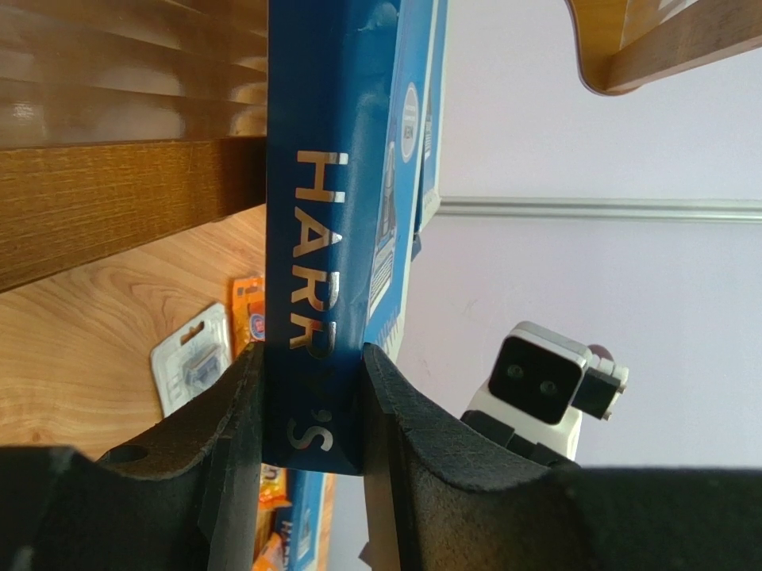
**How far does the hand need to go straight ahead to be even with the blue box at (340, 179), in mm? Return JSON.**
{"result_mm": 7}

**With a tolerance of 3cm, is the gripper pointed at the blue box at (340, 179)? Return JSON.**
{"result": false}

